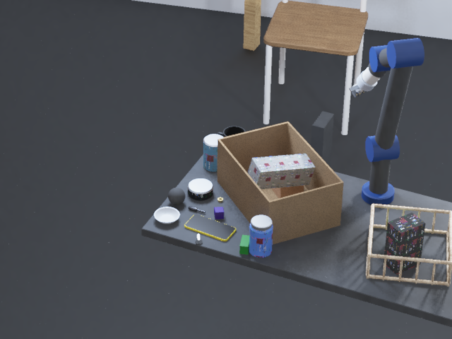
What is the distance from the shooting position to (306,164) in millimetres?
4219

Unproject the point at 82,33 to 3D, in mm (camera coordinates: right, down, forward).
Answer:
(-766, -725, 6993)

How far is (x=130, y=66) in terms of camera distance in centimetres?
671.8

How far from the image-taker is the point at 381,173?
13.893 feet

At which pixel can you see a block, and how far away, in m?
(244, 245), 4.058 m

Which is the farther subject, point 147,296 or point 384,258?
point 147,296

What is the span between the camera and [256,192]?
4.093 metres

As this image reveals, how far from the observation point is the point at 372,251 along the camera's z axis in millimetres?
4093

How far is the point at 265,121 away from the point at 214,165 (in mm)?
1902

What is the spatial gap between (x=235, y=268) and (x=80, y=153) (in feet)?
3.558

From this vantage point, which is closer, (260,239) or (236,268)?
(260,239)

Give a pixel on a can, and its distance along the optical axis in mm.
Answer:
(200,189), 4290 mm

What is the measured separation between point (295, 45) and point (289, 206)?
2070 mm

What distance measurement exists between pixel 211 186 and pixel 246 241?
0.306 m

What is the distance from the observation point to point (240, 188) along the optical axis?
420.7cm

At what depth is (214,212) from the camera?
4227 mm

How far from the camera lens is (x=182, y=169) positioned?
5980 mm

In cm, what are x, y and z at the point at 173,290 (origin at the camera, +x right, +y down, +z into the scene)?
(-21.2, 48.8, 528.4)
